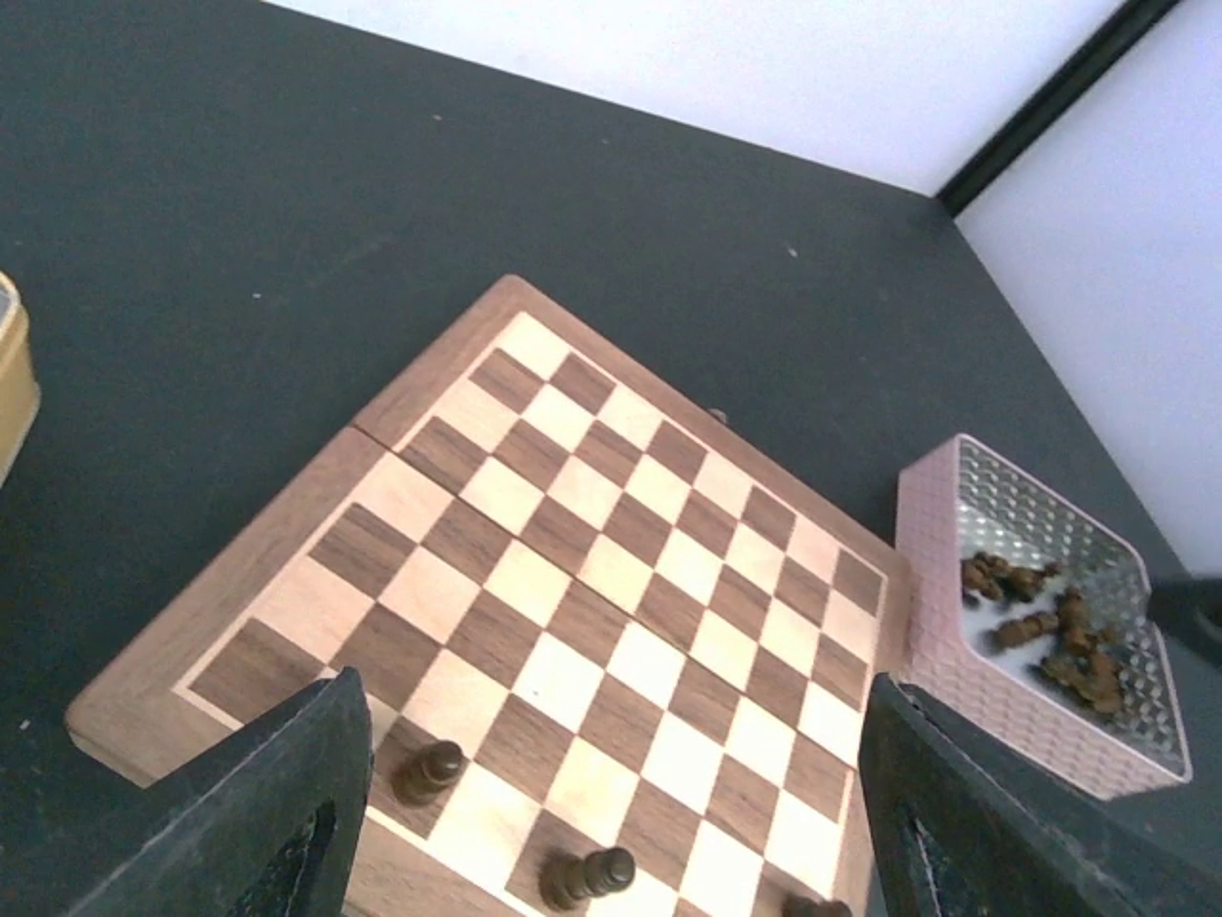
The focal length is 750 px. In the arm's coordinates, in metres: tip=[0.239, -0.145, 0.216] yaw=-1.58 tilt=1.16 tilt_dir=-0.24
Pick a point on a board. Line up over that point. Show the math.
Board: at (566, 581)
Going straight down, the gripper lands at: (326, 910)
Offset right in the picture ≈ 0.067 m
Offset up in the picture ≈ 0.125 m
Picture right, in the arm's axes = (cos(yaw), sin(yaw)) = (cos(-1.58), sin(-1.58)) = (-0.009, -1.000)
Picture up, in the arm's axes = (-sin(yaw), cos(yaw)) = (1.000, -0.009)
Move = offset right · picture right + offset up · picture up = 0.067 · (-0.009, -1.000) + 0.125 · (1.000, -0.009) = (0.124, -0.068) m
Goal = tip + move = (0.239, -0.145) + (0.124, -0.068) = (0.363, -0.213) m
Length of the move = √(0.124² + (-0.068)²) = 0.141 m
Lined up to begin with (within 0.02 m)? 0.141 ≥ 0.02, so no
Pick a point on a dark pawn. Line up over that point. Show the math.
Dark pawn: at (440, 763)
Going straight down, the gripper lands at: (326, 910)
Offset right in the picture ≈ 0.015 m
Offset up in the picture ≈ 0.033 m
Picture right, in the arm's axes = (cos(yaw), sin(yaw)) = (cos(-1.58), sin(-1.58)) = (-0.009, -1.000)
Picture up, in the arm's axes = (-sin(yaw), cos(yaw)) = (1.000, -0.009)
Move = offset right · picture right + offset up · picture up = 0.015 · (-0.009, -1.000) + 0.033 · (1.000, -0.009) = (0.033, -0.015) m
Goal = tip + move = (0.239, -0.145) + (0.033, -0.015) = (0.272, -0.160) m
Length of the move = √(0.033² + (-0.015)²) = 0.036 m
Lined up to begin with (within 0.02 m)? 0.036 ≥ 0.02, so no
